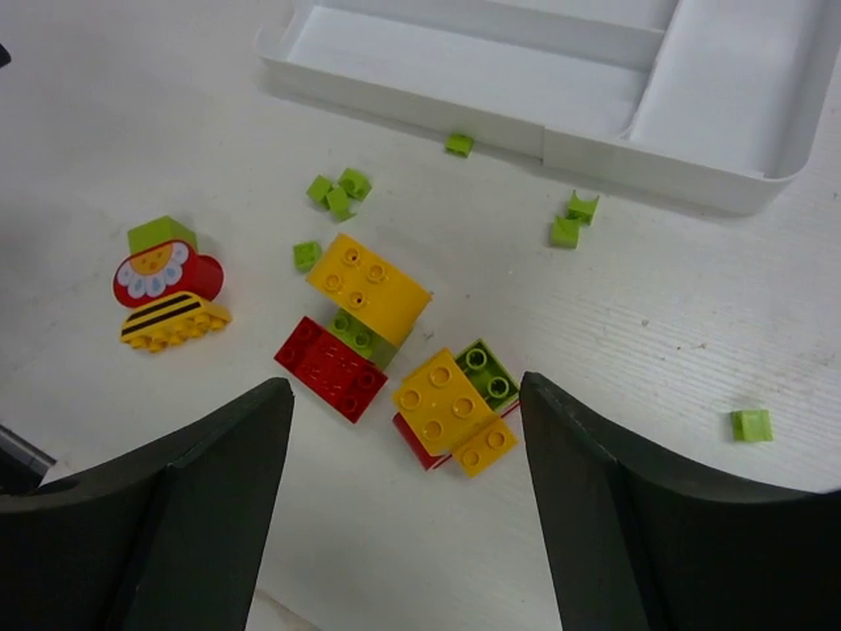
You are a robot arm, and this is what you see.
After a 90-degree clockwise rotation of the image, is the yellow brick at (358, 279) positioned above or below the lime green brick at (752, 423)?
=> Above.
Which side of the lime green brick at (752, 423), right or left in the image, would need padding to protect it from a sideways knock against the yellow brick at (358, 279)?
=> Left.
